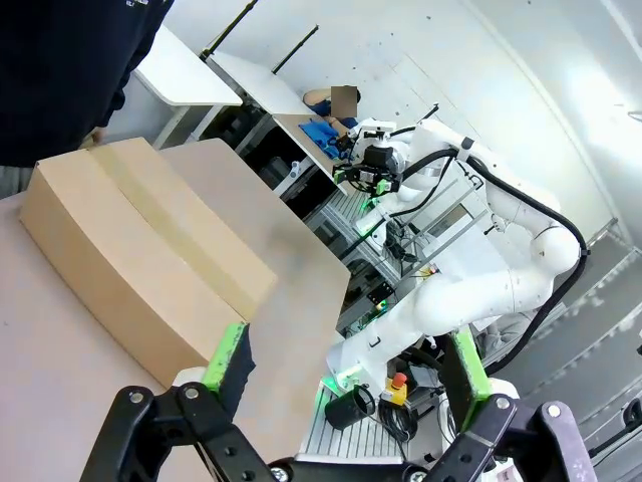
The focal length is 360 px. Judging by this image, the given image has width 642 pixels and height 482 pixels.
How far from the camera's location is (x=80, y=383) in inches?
14.23

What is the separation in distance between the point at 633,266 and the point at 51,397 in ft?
11.844

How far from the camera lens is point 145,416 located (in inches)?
3.30

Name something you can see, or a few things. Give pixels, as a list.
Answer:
- box [140, 255]

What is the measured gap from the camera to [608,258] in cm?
266.9

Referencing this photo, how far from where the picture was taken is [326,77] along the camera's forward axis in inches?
114.14

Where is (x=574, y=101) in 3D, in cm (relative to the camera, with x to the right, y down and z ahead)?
(195.8, -125.5, 222.4)

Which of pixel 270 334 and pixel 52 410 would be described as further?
pixel 270 334

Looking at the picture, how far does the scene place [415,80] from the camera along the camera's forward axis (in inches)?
109.98

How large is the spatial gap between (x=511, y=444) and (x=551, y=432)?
16 millimetres

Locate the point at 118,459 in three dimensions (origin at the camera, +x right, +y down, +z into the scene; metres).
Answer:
(-0.050, 0.048, 0.067)

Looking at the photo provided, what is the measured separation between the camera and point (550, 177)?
9.324ft

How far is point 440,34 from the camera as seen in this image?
2600mm

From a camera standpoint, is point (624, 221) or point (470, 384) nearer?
point (470, 384)

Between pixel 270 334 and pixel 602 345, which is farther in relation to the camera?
pixel 602 345

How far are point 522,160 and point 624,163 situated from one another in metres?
0.981

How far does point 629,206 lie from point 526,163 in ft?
3.414

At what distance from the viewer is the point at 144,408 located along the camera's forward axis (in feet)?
0.278
